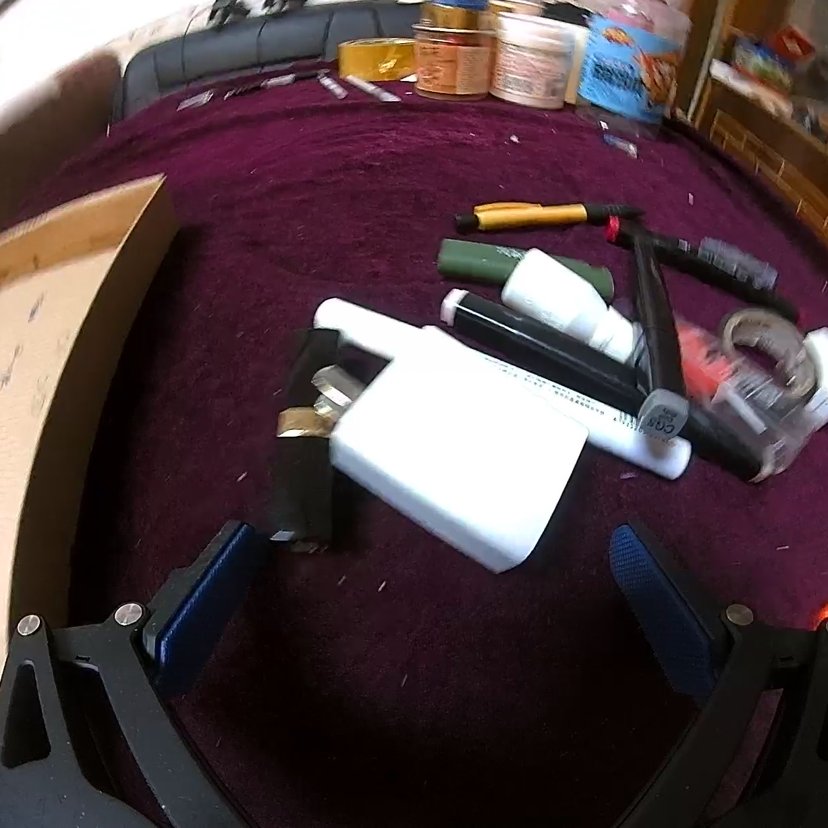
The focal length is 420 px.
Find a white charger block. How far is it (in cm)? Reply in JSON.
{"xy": [449, 439], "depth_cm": 10.0}
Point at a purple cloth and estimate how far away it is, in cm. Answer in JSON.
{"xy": [393, 683], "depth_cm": 9.2}
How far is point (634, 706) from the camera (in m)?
0.087
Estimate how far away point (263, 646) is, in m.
0.094
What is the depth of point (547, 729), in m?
0.085
